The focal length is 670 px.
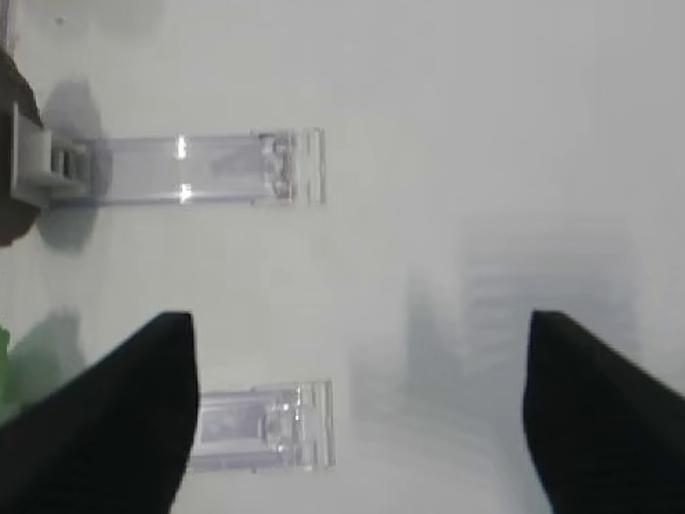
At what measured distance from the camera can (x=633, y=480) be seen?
0.081 meters

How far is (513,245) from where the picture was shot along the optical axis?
33.9 centimetres

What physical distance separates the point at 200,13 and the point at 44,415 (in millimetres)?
312

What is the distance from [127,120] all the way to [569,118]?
230 millimetres

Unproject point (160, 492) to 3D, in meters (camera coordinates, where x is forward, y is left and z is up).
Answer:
(0.106, 0.027, -0.036)

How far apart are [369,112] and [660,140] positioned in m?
0.151

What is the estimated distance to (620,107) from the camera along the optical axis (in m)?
0.344

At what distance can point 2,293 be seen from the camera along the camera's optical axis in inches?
13.57

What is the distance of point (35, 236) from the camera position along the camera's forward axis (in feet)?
1.137

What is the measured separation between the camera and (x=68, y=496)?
7.5 cm

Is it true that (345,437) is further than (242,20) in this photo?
No

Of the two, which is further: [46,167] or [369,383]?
[369,383]

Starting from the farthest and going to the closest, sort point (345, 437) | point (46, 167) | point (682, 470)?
point (345, 437) → point (46, 167) → point (682, 470)

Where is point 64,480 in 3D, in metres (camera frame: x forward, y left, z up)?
(0.074, 0.029, -0.023)

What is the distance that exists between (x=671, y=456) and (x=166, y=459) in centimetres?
7.2

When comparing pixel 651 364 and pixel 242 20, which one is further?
pixel 242 20

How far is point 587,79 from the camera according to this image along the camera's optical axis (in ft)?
1.135

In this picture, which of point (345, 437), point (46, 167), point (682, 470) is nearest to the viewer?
point (682, 470)

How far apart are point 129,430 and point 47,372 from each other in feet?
0.898

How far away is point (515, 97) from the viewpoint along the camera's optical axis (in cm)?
34.6

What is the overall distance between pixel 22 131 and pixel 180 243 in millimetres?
87

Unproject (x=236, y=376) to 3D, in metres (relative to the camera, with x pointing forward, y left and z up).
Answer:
(0.336, 0.051, -0.058)

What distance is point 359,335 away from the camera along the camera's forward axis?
0.336 m
